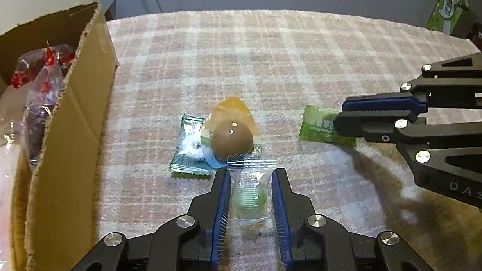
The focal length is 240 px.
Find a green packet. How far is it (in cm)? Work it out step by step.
Location: (317, 122)
Edges: (326, 142), (333, 109)
Span in pixels = sqrt((333 - 326)**2 + (142 - 109)**2) = 34 px
Real span ~ 2.3 cm
Depth = focal length * real span / span in pixels = 240 * 2.3 / 34 = 16.2 cm
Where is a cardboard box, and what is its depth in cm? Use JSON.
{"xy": [59, 219], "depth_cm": 7.0}
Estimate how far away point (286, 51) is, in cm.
22.3
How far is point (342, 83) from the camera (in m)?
0.20
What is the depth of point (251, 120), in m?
0.16
